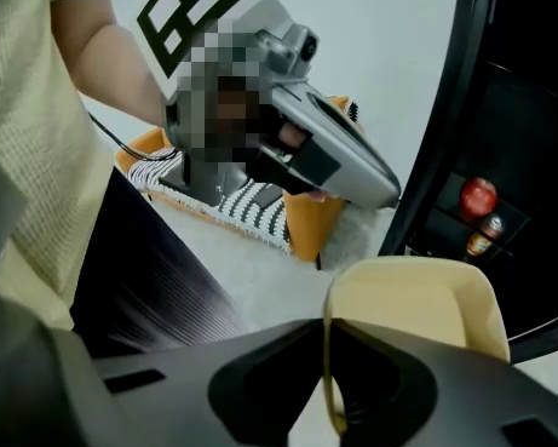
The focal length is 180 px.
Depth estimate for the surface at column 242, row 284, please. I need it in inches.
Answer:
Somewhere near 35.8 inches.
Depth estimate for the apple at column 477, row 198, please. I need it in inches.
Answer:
Somewhere near 8.3 inches.
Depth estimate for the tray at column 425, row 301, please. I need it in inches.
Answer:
Somewhere near 4.6 inches.
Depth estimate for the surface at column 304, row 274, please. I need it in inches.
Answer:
Somewhere near 34.3 inches.
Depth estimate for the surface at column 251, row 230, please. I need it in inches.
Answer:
Somewhere near 28.3 inches.
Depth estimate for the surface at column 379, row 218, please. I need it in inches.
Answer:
Somewhere near 39.9 inches.
